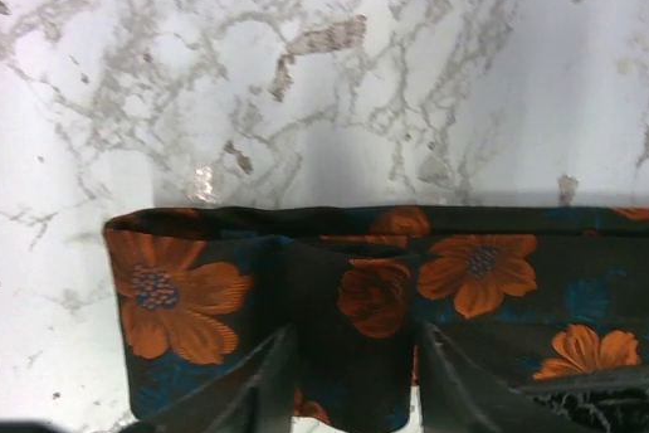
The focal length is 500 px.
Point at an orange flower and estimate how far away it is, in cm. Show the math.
Pixel: (484, 268)
Opposite edges: (477, 236), (477, 315)
Span in pixels = 315 − 236 = 79 px
True span ≈ 2.8 cm
Distance from the camera = focal length × true span ÷ span in pixels = 500 × 2.8 ÷ 79 = 17.7 cm
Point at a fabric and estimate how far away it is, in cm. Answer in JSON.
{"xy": [565, 292], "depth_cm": 17.8}
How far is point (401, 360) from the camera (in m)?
0.143
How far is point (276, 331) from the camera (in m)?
0.138
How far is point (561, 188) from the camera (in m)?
0.181
